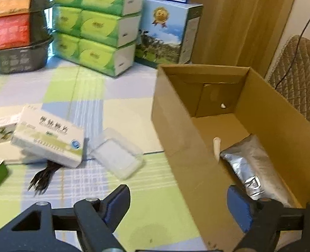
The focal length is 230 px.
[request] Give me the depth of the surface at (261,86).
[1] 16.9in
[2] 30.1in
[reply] [1]
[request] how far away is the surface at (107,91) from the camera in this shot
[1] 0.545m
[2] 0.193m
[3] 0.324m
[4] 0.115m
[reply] [1]
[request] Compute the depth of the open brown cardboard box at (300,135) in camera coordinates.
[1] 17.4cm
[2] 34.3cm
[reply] [2]
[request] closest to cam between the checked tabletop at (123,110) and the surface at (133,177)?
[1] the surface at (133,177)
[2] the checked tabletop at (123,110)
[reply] [1]
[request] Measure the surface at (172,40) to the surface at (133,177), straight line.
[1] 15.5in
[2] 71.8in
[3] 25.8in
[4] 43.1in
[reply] [1]
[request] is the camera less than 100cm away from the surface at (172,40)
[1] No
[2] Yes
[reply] [2]
